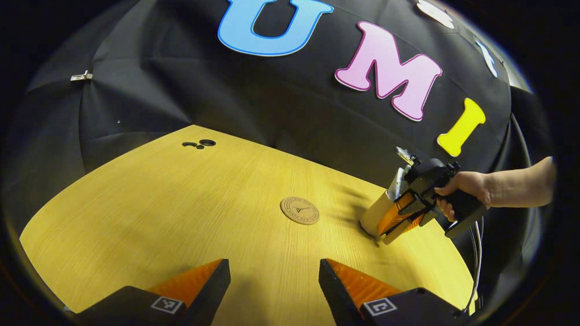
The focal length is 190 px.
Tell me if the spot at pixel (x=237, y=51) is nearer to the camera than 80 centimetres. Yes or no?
Yes.
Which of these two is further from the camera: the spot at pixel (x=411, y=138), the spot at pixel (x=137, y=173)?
The spot at pixel (x=411, y=138).
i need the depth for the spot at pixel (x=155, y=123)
49.5 centimetres.
